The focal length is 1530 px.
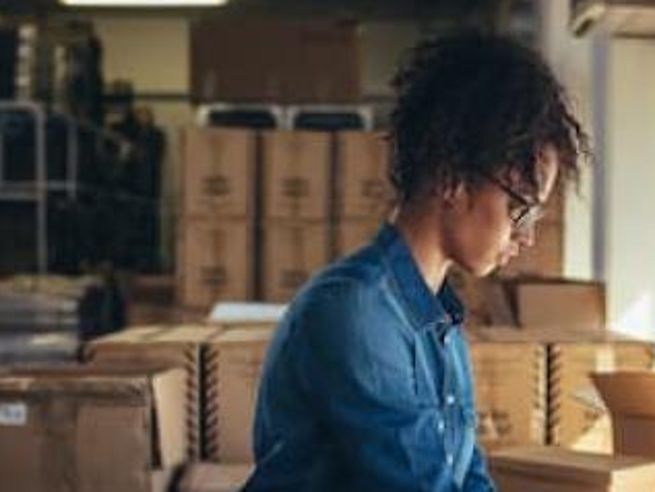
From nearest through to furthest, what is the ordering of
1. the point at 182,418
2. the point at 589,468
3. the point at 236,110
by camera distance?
the point at 589,468 → the point at 182,418 → the point at 236,110

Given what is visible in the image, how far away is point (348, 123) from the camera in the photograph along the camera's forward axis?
745 cm

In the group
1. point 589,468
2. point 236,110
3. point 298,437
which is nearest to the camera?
point 298,437

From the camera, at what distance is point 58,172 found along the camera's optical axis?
8566 mm

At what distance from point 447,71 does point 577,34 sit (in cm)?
280

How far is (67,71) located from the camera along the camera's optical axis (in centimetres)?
952

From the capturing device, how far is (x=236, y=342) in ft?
13.1

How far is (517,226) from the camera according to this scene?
6.04 feet

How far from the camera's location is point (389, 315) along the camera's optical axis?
1.76 m

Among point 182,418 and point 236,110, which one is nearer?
point 182,418

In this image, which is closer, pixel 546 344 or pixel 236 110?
pixel 546 344

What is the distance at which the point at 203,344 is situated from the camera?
13.0 ft

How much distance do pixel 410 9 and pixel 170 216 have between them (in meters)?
2.65

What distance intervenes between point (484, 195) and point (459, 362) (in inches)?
9.6

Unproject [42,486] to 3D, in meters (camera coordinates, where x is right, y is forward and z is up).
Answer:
(-0.62, 3.41, -0.52)

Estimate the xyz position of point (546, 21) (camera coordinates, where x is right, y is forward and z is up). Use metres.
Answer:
(0.99, 6.94, 1.02)

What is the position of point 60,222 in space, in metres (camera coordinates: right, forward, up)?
(-1.47, 8.77, 0.13)

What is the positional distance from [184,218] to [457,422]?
180 inches

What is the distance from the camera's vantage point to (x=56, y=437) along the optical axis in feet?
11.2

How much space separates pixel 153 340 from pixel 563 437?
1096 millimetres

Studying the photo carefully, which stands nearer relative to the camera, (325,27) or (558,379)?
(558,379)

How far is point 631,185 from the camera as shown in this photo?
5.33 metres

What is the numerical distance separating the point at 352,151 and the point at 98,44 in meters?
4.69
